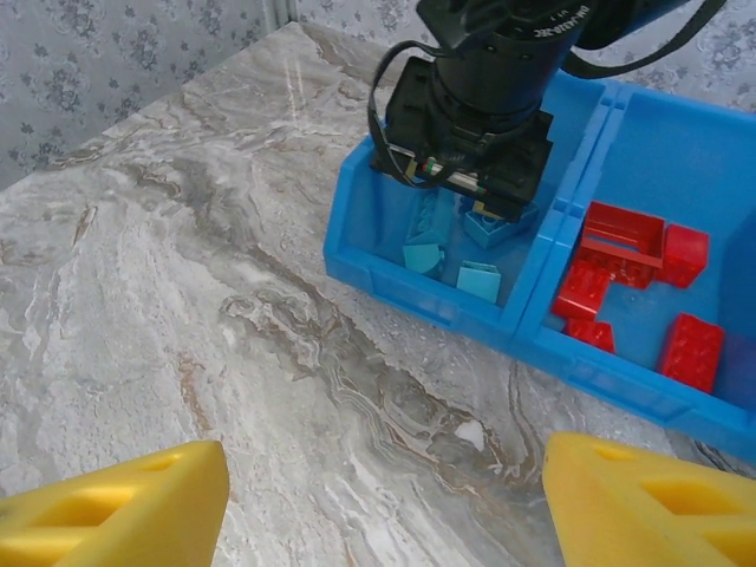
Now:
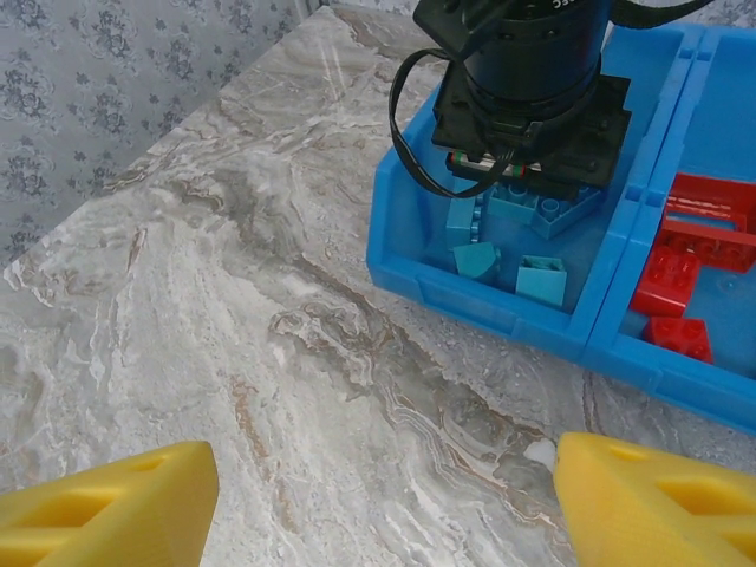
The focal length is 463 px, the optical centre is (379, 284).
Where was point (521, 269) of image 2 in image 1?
[462, 269]
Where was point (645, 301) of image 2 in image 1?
[564, 306]
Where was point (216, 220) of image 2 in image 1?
[172, 205]
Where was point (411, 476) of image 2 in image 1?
[351, 451]
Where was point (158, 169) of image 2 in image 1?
[113, 151]
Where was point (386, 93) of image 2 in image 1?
[348, 108]
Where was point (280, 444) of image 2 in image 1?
[224, 418]
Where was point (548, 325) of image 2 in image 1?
[483, 315]
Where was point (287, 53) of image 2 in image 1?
[254, 60]
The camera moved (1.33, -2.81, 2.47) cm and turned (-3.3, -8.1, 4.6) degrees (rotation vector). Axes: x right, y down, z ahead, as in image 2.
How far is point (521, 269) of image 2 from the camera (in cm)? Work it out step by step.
Same point in image 1: (462, 269)
Lens distortion: small
With the camera's turn undone = (462, 269) rotated by (3.3, 8.1, -4.6) degrees = (530, 232)
Shift in y = 232 − 269 = -37 px
Pixels from centre = 232 − 284 = -52 px
Depth = (focal length × move down − pixels from centre × move ahead) / shift = (463 × (-2.81) − (-52) × 2.47) / (-37) = (-1301.03 − (-128.44)) / (-37) = -1172.59 / (-37) = 31.7 cm
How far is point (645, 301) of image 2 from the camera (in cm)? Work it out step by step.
Same point in image 1: (564, 306)
Lens distortion: small
With the camera's turn undone = (564, 306) rotated by (3.3, 8.1, -4.6) degrees = (645, 261)
Shift in y = 261 − 301 = -40 px
Pixels from centre = 261 − 284 = -23 px
Depth = (focal length × move down − pixels from centre × move ahead) / shift = (463 × (-2.81) − (-23) × 2.47) / (-40) = (-1301.03 − (-56.81)) / (-40) = -1244.22 / (-40) = 31.1 cm
